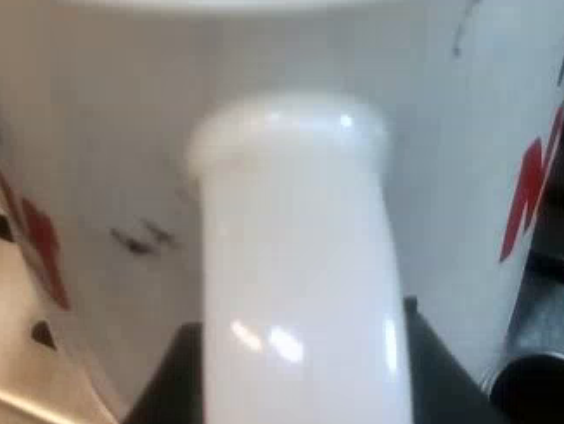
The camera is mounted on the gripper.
distance between point x=265, y=173 and point x=218, y=97 (centimeters): 1
depth reading for the mug at pixel x=255, y=89 (centimeters): 10
deeper object, point x=265, y=173 vs point x=83, y=324: point x=83, y=324
camera range to point x=160, y=224 (centimeters): 12
camera depth of point x=165, y=116 (centimeters): 10
depth reading for point x=218, y=97 (centimeters): 10
straight-line distance the mug at pixel x=255, y=89 to point x=165, y=116 (centimeters): 1
